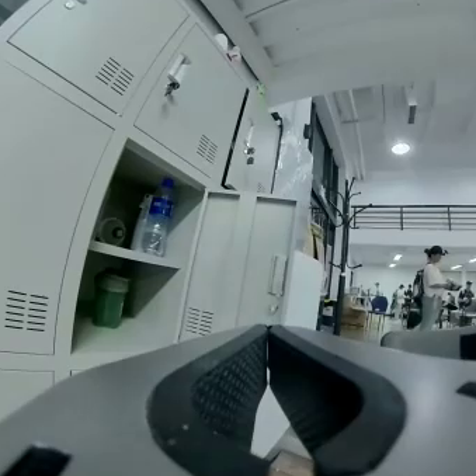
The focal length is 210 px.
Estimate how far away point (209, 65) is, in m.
0.543
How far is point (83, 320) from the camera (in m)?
0.418
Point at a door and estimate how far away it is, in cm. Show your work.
Position in the image: (260, 267)
Opposite edges: (192, 262), (285, 276)
Span in the image = √((285 − 192)² + (276 − 262)²) = 94 px
Physical span ≈ 23.5 cm
Distance from the camera = focal length × physical span / span in the image = 210 × 23.5 / 94 = 52.5 cm
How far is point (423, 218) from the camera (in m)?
5.246
